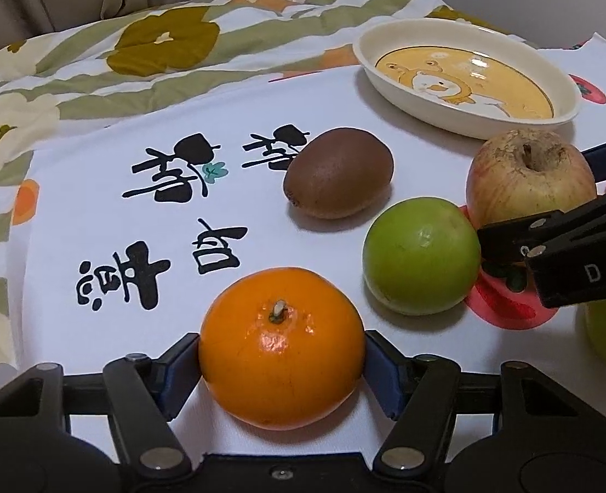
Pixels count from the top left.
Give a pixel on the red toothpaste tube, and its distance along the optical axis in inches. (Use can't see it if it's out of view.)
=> can't see it
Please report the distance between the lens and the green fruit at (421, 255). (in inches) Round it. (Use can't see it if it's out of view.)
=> About 6 inches from the camera.
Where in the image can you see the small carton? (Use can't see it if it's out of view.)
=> can't see it
